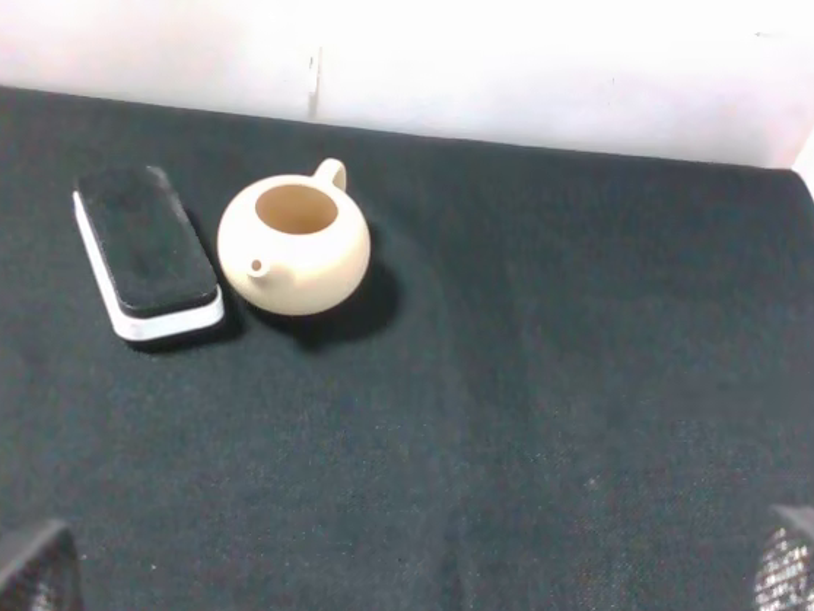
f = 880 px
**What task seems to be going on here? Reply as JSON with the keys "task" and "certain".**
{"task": "possibly picking up or moving one of the objects on the table", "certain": false}

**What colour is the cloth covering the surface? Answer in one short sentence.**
The cloth is a very dark, nearly black colour.

**open gripper how much for the teapot at (295, 245), in m? Just the number.**
0.085

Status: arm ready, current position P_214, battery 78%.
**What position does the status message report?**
Position P_214

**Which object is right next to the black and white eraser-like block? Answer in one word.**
Teapot

